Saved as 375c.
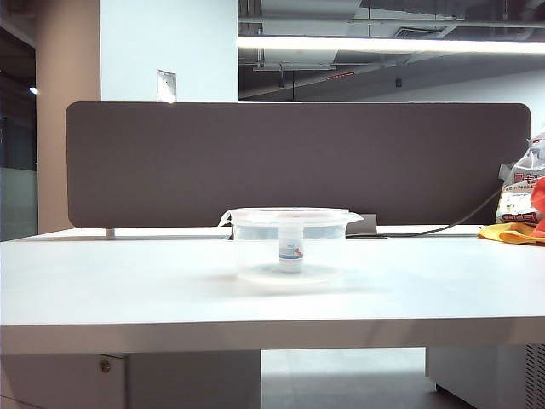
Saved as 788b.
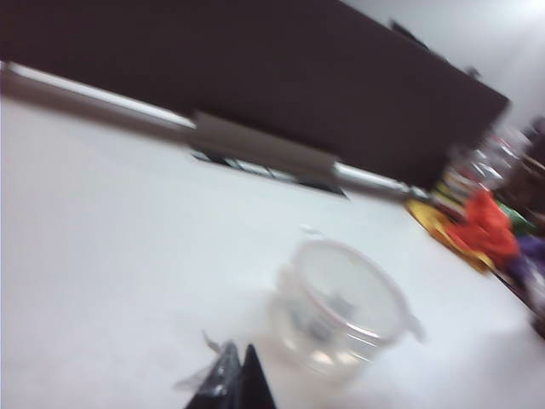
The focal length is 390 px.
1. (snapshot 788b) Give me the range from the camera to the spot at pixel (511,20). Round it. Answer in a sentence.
I'd say 2.23 m.
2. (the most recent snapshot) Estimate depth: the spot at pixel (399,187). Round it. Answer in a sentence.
The camera is 1.08 m from the spot at pixel (399,187).
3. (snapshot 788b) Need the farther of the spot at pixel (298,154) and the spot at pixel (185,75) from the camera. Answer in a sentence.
The spot at pixel (298,154) is further away.
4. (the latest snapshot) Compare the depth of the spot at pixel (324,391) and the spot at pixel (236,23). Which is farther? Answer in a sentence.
It's the spot at pixel (236,23).
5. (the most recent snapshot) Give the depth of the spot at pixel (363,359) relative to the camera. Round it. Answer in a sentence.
I'd say 0.47 m.
